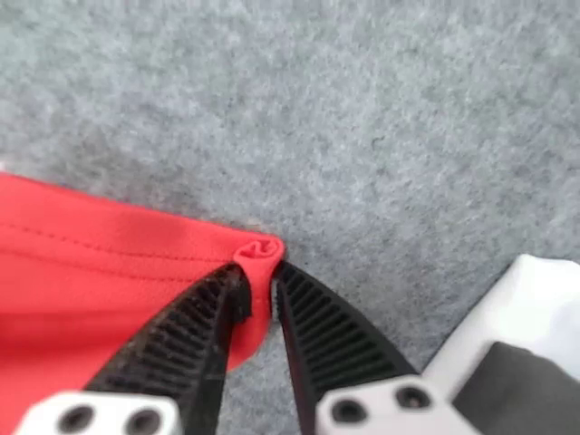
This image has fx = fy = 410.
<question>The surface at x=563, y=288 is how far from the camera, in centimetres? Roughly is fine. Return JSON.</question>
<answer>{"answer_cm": 11}</answer>
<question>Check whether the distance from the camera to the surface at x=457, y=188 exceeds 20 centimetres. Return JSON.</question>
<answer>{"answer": false}</answer>
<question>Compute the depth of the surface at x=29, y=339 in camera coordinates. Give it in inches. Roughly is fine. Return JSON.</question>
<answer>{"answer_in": 4}</answer>
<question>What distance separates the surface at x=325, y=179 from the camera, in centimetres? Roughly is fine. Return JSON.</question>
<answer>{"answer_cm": 11}</answer>
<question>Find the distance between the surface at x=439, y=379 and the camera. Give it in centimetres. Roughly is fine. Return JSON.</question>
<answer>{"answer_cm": 12}</answer>
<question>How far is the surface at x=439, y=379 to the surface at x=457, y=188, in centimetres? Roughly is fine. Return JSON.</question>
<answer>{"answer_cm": 6}</answer>
